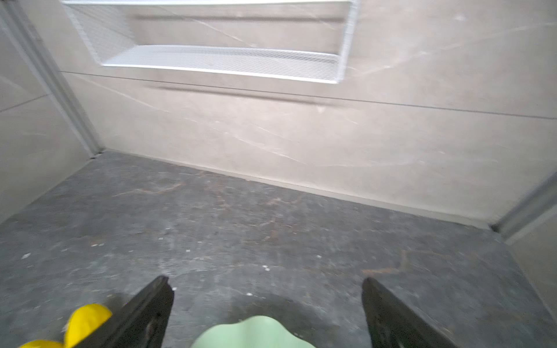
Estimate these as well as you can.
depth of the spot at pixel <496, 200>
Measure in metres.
0.388
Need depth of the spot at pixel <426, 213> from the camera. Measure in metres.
0.448
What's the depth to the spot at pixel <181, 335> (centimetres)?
30.2
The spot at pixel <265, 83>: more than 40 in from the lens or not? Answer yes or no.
No
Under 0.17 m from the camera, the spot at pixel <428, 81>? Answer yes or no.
No
